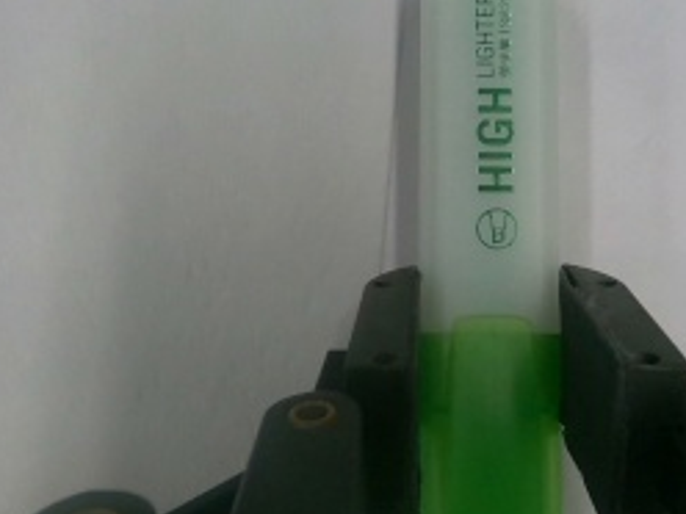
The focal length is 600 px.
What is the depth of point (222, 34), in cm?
12.7
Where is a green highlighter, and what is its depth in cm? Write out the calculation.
Position in the image: (490, 484)
Endpoints: (422, 267), (557, 266)
Size in the image = sqrt((557 - 422)**2 + (267 - 266)**2) = 135 px
Real size ~ 2.0 cm
Distance from the camera = focal length * real size / size in the image = 600 * 2.0 / 135 = 8.9 cm
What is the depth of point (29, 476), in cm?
11.1
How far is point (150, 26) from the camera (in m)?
0.126
